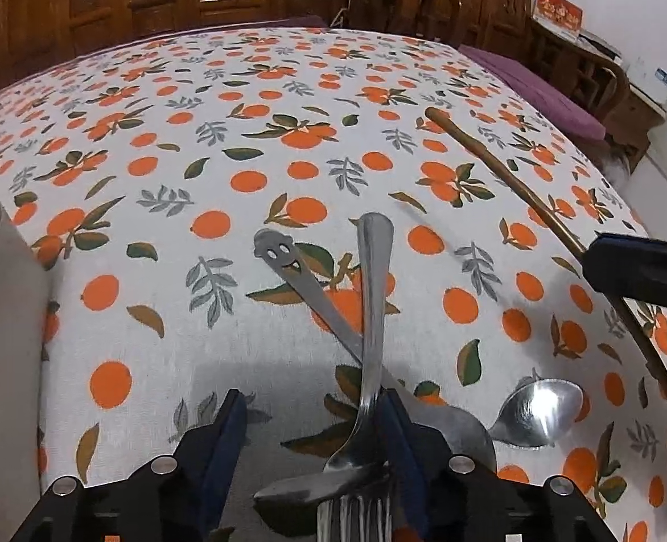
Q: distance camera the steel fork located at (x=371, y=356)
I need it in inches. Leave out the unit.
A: 6
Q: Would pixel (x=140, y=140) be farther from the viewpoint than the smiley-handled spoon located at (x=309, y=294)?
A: yes
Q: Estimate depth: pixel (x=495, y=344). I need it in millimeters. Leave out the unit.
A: 154
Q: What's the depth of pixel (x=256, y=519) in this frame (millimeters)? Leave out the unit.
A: 97
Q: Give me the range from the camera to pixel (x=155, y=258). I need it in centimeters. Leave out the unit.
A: 16
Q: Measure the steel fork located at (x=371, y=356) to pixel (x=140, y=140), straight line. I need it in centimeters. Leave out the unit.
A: 23
